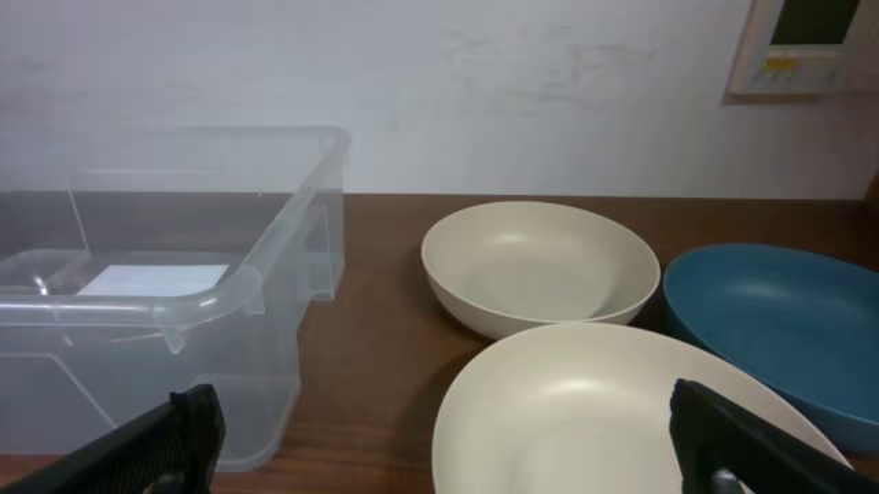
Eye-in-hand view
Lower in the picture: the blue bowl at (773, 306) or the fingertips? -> The fingertips
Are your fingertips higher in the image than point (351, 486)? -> Yes
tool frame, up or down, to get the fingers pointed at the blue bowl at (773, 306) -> Down
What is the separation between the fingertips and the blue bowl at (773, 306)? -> About 41.3 centimeters
